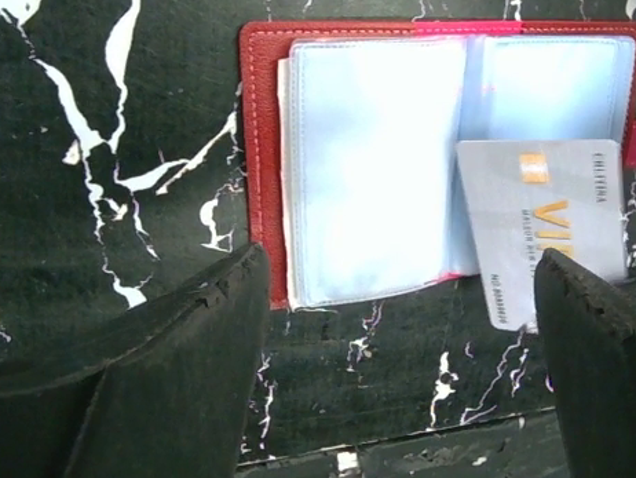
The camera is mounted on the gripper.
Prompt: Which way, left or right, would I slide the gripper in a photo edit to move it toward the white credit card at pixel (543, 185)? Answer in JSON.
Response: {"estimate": "right"}

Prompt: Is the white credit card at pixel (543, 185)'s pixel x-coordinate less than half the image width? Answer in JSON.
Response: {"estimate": "no"}

